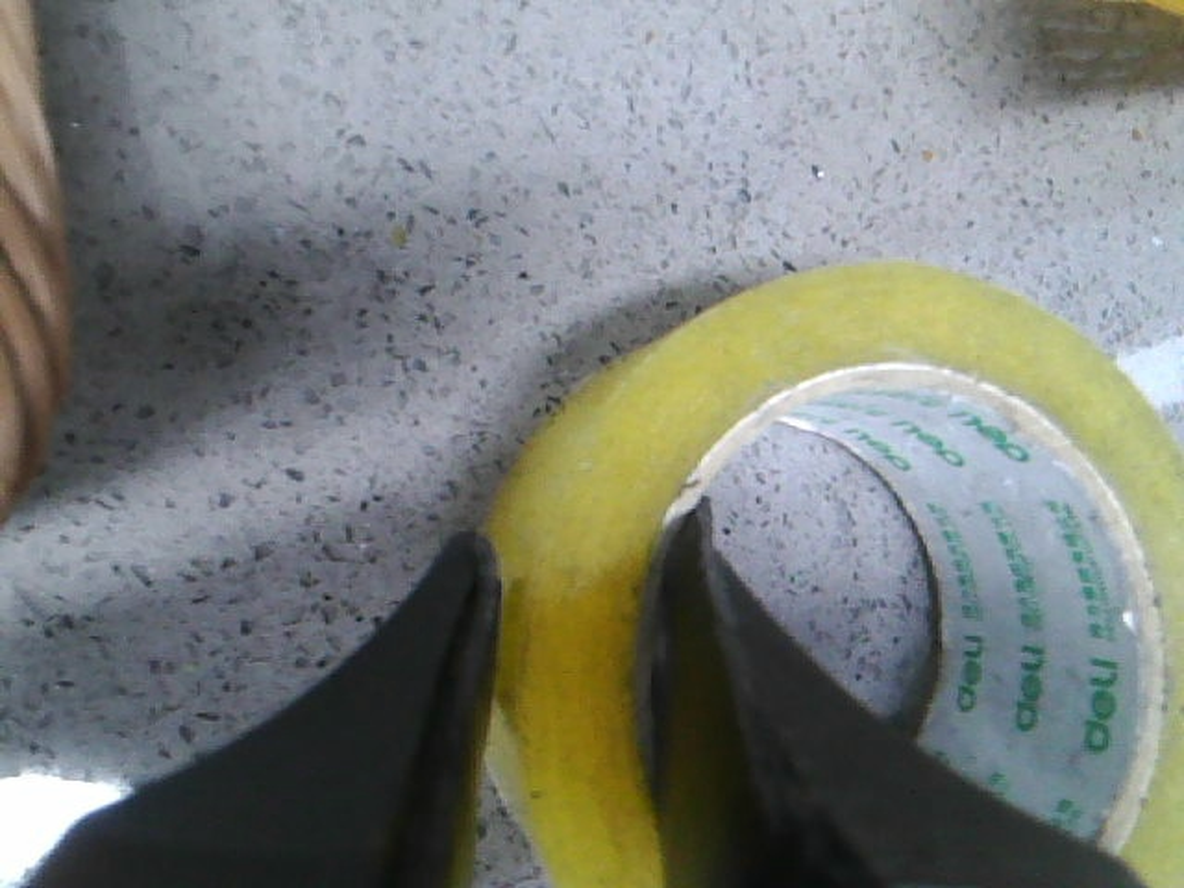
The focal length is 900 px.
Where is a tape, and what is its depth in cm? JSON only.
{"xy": [1042, 481], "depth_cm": 14.1}
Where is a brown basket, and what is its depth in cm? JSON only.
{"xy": [34, 267], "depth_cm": 8.4}
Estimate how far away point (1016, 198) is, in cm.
19.9
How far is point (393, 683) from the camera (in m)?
0.079
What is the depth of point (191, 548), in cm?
14.2
